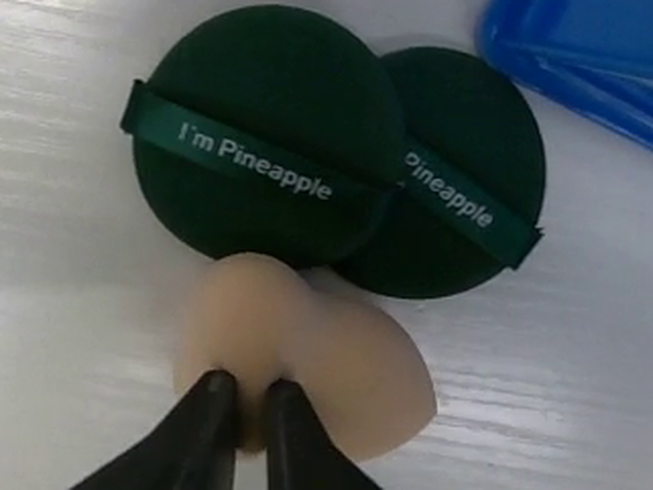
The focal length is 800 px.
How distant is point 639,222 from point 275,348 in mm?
89

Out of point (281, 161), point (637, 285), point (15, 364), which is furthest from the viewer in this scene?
point (637, 285)

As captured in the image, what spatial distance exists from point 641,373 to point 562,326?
0.026 metres

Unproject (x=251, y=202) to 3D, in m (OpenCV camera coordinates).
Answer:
(-0.014, -0.008, 0.149)

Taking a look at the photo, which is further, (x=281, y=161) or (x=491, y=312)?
(x=491, y=312)

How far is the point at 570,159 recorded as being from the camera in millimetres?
175

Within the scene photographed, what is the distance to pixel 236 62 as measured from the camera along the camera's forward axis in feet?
0.472

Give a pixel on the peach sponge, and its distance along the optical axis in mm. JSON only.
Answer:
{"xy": [320, 354], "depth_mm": 154}

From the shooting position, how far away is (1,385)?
0.547 feet

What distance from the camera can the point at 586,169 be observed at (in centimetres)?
17.6

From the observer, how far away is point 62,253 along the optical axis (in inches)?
6.33

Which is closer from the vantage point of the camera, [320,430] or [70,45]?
[320,430]

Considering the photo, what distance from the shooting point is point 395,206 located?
0.519 feet

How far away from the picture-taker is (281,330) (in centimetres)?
15.1

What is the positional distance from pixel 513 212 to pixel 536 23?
0.036 metres

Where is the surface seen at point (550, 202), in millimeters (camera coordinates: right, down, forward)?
(48, -9, 177)

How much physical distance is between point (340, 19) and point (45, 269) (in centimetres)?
7.7

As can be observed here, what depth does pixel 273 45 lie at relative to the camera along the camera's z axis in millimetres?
144
